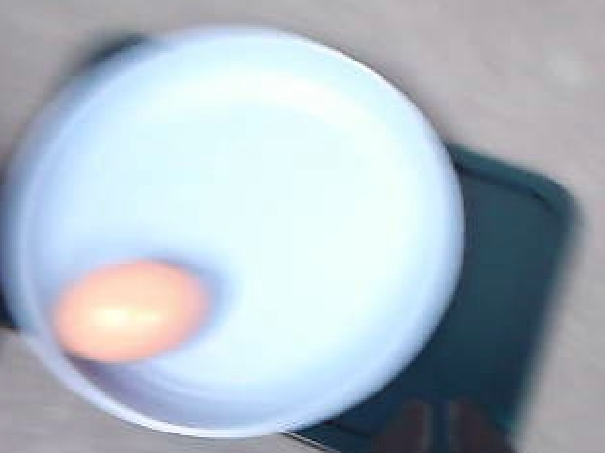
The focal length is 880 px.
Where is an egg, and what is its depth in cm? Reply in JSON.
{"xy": [129, 313], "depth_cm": 36.9}
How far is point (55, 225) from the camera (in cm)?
41.1
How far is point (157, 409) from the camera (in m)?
0.378
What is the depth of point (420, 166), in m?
0.422
